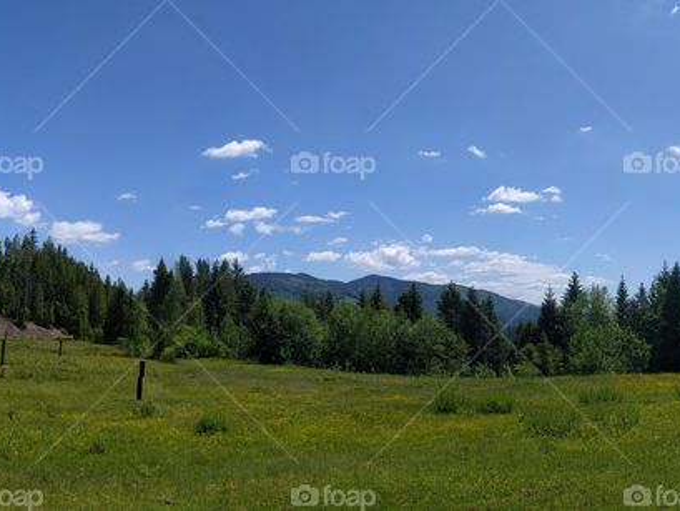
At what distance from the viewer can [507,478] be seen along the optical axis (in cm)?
2281

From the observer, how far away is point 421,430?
34186 mm

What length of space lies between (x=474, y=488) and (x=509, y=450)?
6309 millimetres

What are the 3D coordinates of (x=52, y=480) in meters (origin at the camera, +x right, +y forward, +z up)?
(-8.38, 24.48, -6.53)

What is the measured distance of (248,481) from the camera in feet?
79.7

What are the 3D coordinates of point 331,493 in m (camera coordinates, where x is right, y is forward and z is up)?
(-0.23, 21.65, -6.03)

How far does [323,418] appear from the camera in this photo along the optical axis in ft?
130

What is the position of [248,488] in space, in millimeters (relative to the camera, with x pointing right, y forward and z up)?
(-2513, 23188, -6350)

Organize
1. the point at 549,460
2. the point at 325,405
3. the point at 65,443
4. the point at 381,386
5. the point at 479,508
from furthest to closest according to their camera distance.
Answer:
the point at 381,386 > the point at 325,405 > the point at 65,443 > the point at 549,460 > the point at 479,508

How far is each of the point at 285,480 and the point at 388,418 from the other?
15125 mm

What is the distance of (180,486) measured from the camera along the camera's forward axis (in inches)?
946

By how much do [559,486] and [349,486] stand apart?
5256 mm

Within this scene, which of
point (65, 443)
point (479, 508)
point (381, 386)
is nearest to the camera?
point (479, 508)

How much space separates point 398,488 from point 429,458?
5.30 meters

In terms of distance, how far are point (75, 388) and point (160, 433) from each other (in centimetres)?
2730

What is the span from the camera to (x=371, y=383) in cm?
7452

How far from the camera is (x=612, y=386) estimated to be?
46.7 meters

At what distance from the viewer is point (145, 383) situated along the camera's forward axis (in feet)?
210

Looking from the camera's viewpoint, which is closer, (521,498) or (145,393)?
(521,498)

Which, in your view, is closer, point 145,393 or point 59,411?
point 59,411

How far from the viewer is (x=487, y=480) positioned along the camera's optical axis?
22.7 m

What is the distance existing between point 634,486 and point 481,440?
10.3 m

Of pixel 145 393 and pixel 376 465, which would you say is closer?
pixel 376 465
